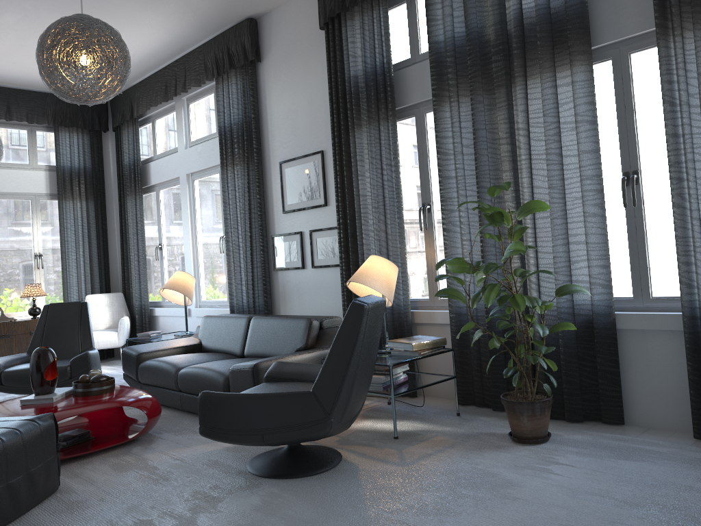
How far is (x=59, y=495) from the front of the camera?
2.83m

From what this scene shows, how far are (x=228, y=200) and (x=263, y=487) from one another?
358 centimetres

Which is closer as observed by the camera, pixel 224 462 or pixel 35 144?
pixel 224 462

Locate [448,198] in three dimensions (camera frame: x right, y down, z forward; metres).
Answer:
(0.64, -0.26, 4.00)

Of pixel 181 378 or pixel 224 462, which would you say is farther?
pixel 181 378

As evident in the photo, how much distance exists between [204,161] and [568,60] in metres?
4.06

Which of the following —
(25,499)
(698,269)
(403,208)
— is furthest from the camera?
(403,208)

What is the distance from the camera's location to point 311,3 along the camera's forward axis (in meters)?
5.11

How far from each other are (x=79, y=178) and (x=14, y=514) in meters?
5.68

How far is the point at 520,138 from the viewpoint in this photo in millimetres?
3603

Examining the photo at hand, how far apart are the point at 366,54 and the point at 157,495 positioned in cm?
324

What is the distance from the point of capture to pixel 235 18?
5.61 m

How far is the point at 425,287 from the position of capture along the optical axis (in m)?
4.37

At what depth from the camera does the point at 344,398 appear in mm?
2752

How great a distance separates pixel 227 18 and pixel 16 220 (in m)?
3.67

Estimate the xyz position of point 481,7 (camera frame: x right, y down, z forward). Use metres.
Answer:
(0.83, -1.45, 3.82)

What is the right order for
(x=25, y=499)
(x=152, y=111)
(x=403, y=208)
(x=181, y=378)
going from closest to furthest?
1. (x=25, y=499)
2. (x=181, y=378)
3. (x=403, y=208)
4. (x=152, y=111)

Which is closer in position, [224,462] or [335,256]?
[224,462]

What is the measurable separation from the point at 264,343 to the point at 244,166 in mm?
1954

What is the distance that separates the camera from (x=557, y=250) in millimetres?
3436

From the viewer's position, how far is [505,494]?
245 cm

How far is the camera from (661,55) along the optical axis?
119 inches

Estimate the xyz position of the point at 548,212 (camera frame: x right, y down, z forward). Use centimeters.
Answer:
(114, -15, 350)
